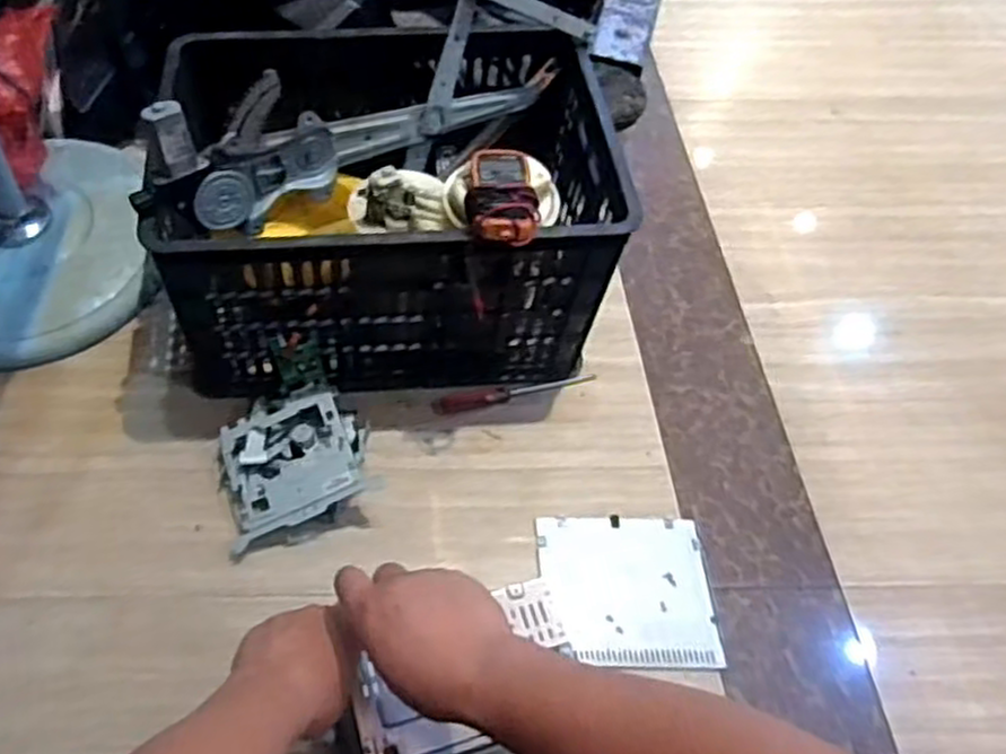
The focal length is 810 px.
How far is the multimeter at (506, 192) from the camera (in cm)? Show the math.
Edges: (501, 150), (501, 245)
True span ~ 9.5 cm
Span in pixels = 245 - 150 = 95 px
Depth = focal length * true span / span in pixels = 810 * 9.5 / 95 = 81.0 cm
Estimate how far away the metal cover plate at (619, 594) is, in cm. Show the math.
Edges: (539, 577), (707, 577)
True span ~ 17.7 cm
Span in pixels = 707 - 539 = 168 px
Depth = focal length * true span / span in pixels = 810 * 17.7 / 168 = 85.3 cm
